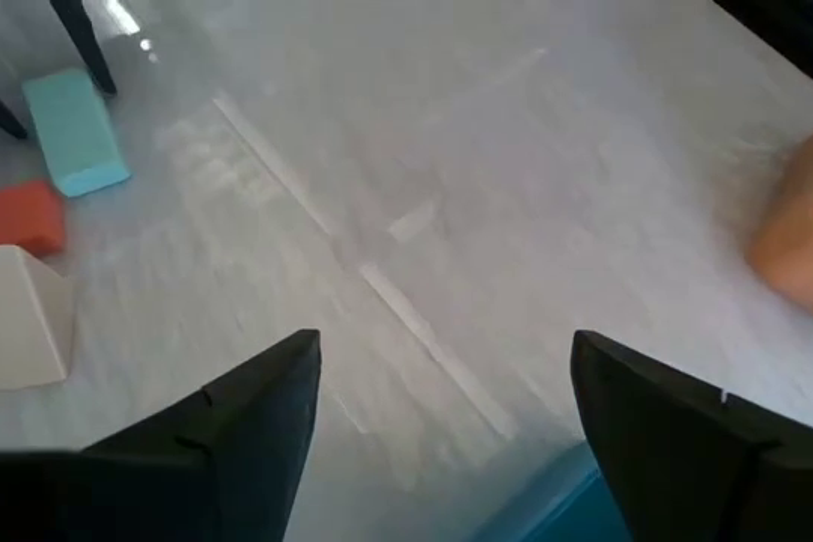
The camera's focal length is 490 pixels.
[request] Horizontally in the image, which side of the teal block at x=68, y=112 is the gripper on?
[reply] right
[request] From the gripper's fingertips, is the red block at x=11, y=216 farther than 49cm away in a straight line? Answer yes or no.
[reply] no
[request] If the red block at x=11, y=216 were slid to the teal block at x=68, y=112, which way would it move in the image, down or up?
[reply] up
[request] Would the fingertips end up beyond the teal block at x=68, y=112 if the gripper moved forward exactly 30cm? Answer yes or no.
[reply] yes
